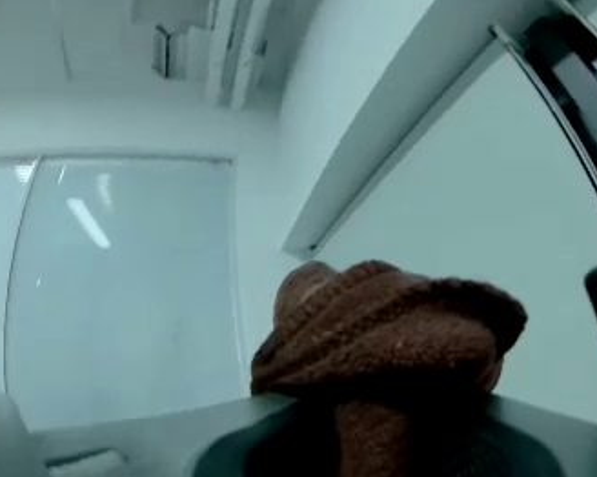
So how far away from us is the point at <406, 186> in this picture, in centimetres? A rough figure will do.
Approximately 72 cm.

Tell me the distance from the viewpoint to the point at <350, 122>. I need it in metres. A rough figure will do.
Maybe 0.73 m.

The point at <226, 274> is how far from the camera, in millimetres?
About 1463 mm from the camera.

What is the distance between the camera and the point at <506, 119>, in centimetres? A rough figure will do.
Somewhere near 40 cm.

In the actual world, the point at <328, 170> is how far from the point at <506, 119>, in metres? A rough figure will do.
I get 0.58 m.

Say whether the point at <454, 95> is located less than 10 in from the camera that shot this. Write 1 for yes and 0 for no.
0

